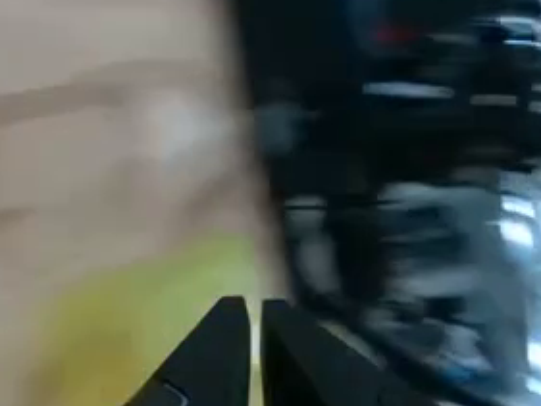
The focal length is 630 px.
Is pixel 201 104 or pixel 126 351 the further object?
pixel 201 104

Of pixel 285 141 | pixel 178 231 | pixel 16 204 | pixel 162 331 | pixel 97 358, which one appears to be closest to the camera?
pixel 16 204

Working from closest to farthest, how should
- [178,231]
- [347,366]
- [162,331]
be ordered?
1. [347,366]
2. [162,331]
3. [178,231]

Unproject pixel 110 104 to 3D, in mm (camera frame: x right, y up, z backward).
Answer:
(-88, 54, -334)

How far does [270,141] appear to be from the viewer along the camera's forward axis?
721 mm

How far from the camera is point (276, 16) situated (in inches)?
29.34

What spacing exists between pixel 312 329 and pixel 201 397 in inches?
1.07

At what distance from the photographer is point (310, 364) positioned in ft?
0.260

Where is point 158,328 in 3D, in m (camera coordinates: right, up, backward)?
(-0.063, -0.070, -0.341)

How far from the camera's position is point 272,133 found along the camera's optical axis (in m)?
0.730

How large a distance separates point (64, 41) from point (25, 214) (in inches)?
3.94

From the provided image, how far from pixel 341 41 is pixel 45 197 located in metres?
0.594

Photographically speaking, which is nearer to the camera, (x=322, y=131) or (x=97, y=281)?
(x=97, y=281)

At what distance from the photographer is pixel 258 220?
60.8 cm

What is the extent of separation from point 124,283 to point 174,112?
156mm

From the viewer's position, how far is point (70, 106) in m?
0.289

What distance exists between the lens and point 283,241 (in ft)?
2.288

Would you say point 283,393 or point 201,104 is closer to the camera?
point 283,393

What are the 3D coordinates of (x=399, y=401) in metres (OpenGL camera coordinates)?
(0.014, -0.022, -0.070)

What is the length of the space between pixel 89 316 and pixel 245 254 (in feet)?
0.891

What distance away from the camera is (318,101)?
29.00 inches

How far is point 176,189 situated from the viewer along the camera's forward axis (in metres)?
0.407

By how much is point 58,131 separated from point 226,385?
0.230 m
